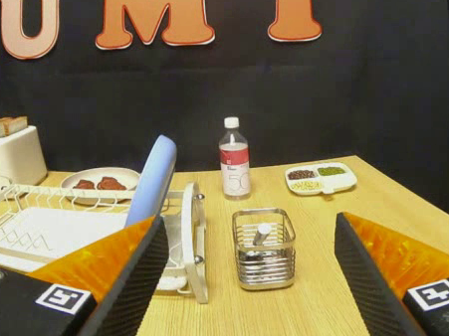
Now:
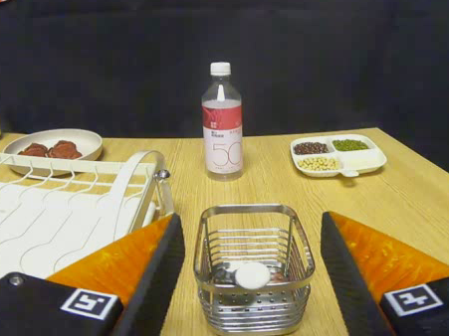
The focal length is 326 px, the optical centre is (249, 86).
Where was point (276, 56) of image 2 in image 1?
[271, 102]
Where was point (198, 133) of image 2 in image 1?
[215, 167]
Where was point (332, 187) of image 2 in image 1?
[316, 202]
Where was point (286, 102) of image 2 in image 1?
[281, 139]
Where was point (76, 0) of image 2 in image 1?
[103, 60]
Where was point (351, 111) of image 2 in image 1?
[333, 144]
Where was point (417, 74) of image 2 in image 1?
[389, 109]
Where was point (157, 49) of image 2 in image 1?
[176, 100]
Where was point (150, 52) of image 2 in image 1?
[171, 103]
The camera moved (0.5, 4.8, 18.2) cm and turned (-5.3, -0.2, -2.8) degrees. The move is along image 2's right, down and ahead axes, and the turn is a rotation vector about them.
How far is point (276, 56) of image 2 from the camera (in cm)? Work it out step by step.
Same point in image 1: (271, 102)
Lens distortion: too large to triangulate
Depth by eye ~ 70.1 cm
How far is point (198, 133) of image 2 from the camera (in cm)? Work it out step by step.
Same point in image 1: (215, 167)
Lens distortion: too large to triangulate
Depth by eye ~ 72.4 cm
